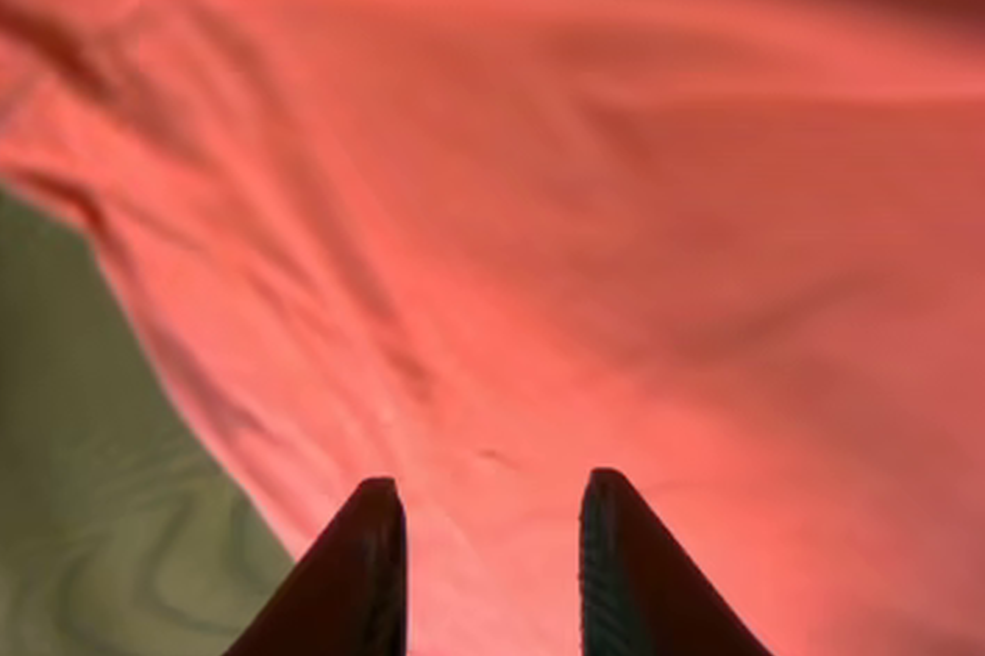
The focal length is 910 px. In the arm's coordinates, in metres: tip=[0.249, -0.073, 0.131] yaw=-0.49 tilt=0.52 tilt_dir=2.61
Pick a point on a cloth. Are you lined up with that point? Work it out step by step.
Cloth: at (722, 134)
Where the gripper would land: (797, 150)
Offset right in the picture ≈ -0.017 m
Offset up in the picture ≈ 0.001 m
Picture right, in the arm's axes = (cos(yaw), sin(yaw)) = (cos(-0.49), sin(-0.49)) = (0.882, -0.471)
Picture up, in the arm's axes = (-sin(yaw), cos(yaw)) = (0.471, 0.882)
Move = offset right × picture right + offset up × picture up = -0.017 × (0.882, -0.471) + 0.001 × (0.471, 0.882) = (-0.015, 0.009) m
Target = tip + move = (0.249, -0.073) + (-0.015, 0.009) = (0.234, -0.064) m
Length of the move = √((-0.015)² + 0.009²) = 0.017 m
Lined up (within 0.02 m)? 0.017 < 0.02, so yes
